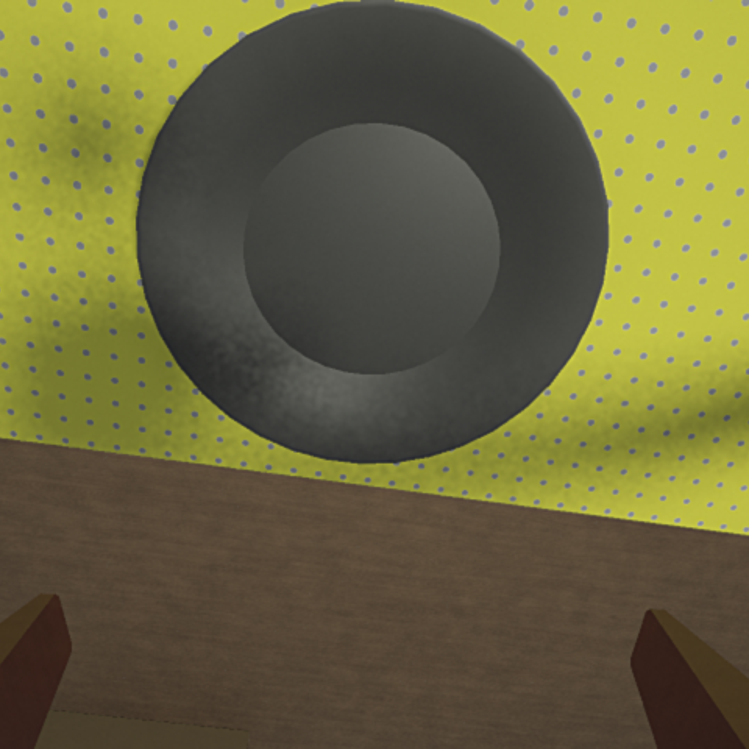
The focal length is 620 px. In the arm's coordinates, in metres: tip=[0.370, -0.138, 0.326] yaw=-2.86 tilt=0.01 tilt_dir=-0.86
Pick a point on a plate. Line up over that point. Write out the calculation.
Plate: at (372, 231)
Spot straight below the gripper: (365, 238)
Error right in the picture ≈ 0.004 m
Error up in the picture ≈ 0.004 m
Picture right, in the arm's axes = (cos(yaw), sin(yaw)) = (cos(-2.86), sin(-2.86)) = (-0.961, -0.278)
Picture up, in the arm's axes = (-sin(yaw), cos(yaw)) = (0.278, -0.961)
Move = error right · picture right + error up · picture up = 0.004 · (-0.961, -0.278) + 0.004 · (0.278, -0.961) = (-0.003, -0.005) m
Goal = tip + move = (0.370, -0.138) + (-0.003, -0.005) = (0.367, -0.143) m
Length of the move = √((-0.003)² + (-0.005)²) = 0.006 m
Lined up to begin with (within 0.02 m)? 0.006 < 0.02, so yes
